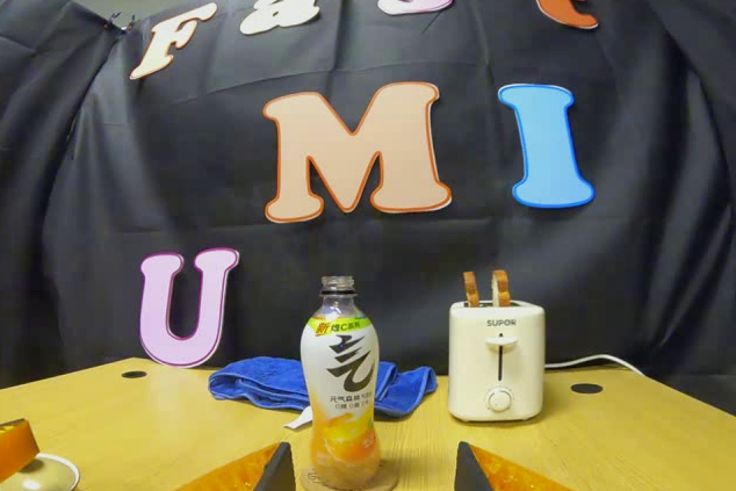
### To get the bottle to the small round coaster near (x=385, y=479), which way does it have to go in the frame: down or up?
down

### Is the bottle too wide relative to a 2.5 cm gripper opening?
yes

